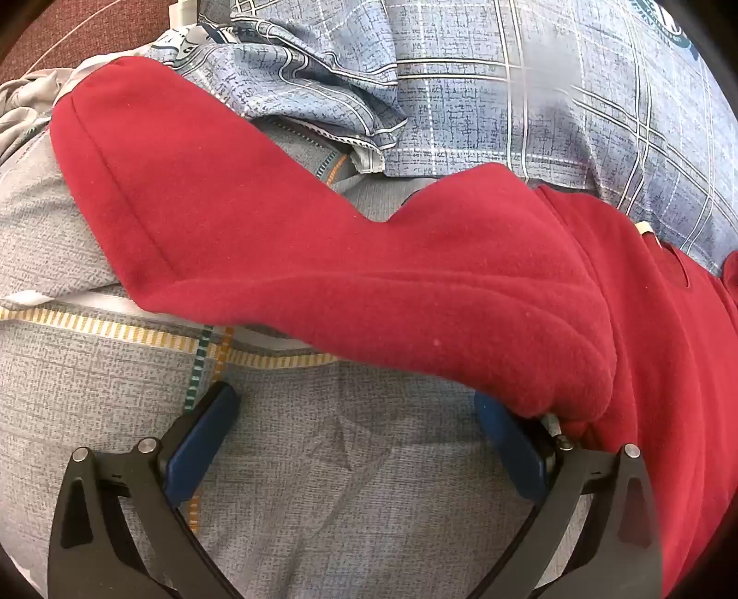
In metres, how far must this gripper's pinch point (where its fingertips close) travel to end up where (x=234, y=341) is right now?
0.057

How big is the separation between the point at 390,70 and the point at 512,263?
7.37 inches

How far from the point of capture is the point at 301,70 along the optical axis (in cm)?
15.6

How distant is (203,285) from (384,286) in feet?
0.175

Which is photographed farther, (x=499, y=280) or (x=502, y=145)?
(x=502, y=145)

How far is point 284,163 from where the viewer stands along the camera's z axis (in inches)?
5.36

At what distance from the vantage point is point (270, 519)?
79 millimetres

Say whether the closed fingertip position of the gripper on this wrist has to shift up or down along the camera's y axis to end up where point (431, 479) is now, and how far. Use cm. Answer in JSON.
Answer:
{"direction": "down", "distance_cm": 3.0}

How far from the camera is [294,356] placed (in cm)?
12.6

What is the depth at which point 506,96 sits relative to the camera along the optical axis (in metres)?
0.166

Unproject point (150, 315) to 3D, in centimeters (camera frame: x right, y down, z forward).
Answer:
(-7.6, 0.5, 8.5)

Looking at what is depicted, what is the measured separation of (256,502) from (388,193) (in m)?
0.214

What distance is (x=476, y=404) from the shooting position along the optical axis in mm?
101

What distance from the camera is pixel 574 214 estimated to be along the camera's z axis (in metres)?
0.154

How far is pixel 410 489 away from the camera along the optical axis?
85 mm

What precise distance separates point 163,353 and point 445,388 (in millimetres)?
112

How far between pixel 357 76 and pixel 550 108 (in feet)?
0.532

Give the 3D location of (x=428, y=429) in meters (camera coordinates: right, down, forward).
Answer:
(0.028, 0.050, 0.100)

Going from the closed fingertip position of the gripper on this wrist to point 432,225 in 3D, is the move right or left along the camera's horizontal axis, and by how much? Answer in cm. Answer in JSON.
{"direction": "right", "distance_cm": 3.1}

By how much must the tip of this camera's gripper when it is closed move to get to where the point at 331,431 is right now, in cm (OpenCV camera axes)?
(-0.9, 1.6, -2.8)

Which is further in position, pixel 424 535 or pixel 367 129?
pixel 367 129

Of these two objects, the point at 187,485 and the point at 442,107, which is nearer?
the point at 187,485

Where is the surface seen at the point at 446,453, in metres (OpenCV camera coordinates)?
(0.034, 0.057, 0.093)

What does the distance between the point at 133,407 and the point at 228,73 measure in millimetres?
185

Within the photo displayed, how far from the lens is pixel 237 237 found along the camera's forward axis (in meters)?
0.105

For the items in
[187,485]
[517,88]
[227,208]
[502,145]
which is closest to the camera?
[187,485]

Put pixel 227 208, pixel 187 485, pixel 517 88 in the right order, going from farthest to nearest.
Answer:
pixel 517 88 → pixel 227 208 → pixel 187 485
